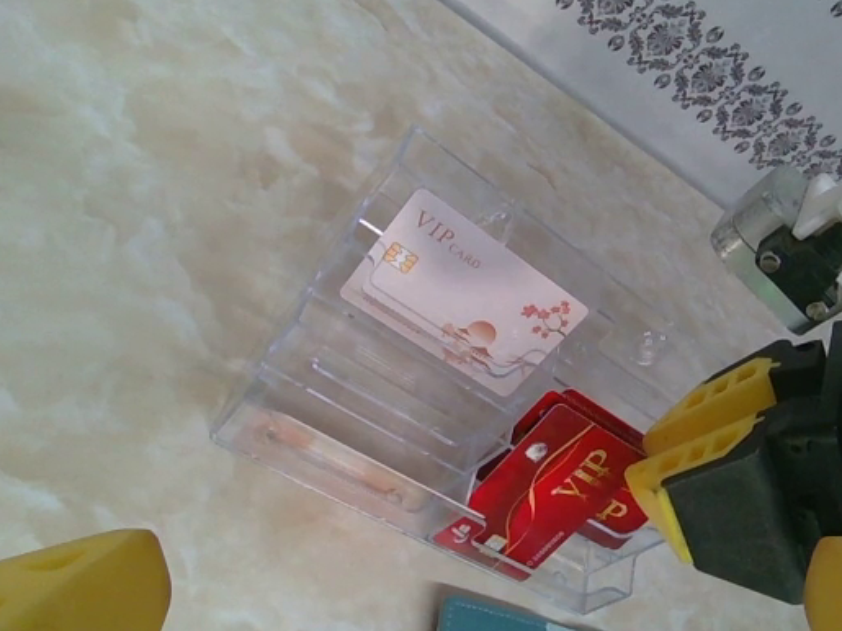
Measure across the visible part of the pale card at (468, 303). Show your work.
Actual size ~ 8.4 cm
Opposite edges: (378, 239), (543, 357)
Size in the image = sqrt((543 - 378)**2 + (357 - 239)**2) = 203 px
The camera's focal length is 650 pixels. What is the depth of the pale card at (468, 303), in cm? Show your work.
Depth = focal length * actual size / size in the image = 650 * 8.4 / 203 = 26.9 cm
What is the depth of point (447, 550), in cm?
28.4
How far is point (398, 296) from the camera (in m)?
0.25
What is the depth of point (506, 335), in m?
0.26
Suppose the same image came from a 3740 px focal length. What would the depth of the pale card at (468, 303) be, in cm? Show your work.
Depth = focal length * actual size / size in the image = 3740 * 8.4 / 203 = 154.8 cm
